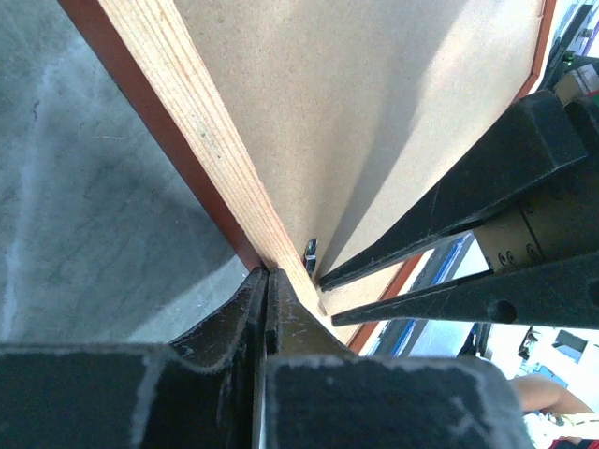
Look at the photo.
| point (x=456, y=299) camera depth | 14.7cm |
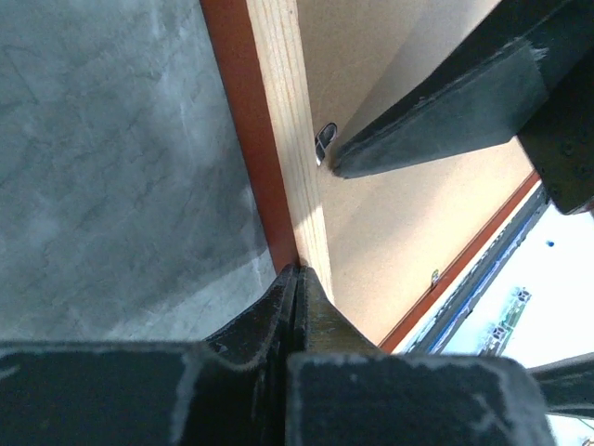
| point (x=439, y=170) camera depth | 23.1cm |
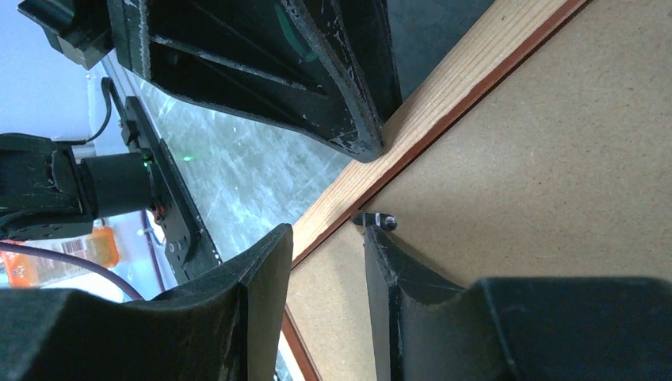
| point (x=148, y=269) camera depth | 49.3cm |
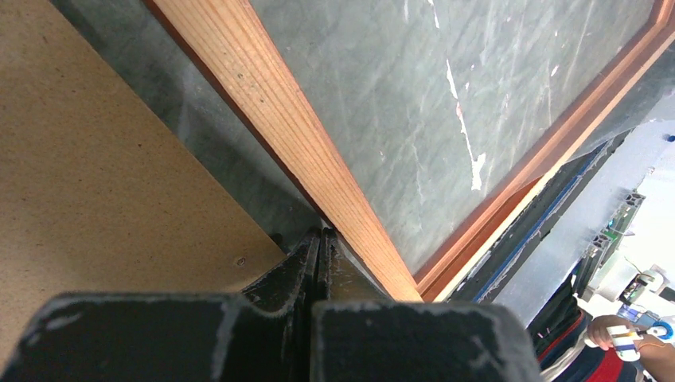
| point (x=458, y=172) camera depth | 20.6cm |
